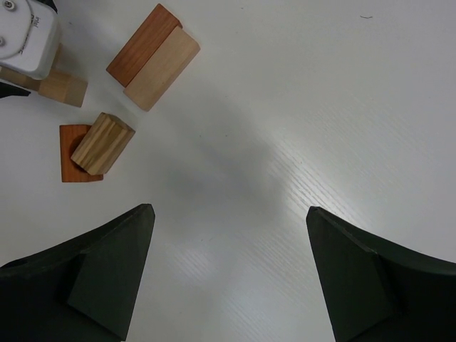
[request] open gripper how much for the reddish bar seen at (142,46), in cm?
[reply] It measures about 3.0 cm.
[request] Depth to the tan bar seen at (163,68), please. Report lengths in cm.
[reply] I'd estimate 28.7 cm.
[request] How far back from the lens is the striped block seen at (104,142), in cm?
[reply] That's 28.2 cm.
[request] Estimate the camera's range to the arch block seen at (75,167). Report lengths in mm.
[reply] That's 286 mm.
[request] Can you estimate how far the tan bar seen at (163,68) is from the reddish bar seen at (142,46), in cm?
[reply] Close to 3.2 cm.
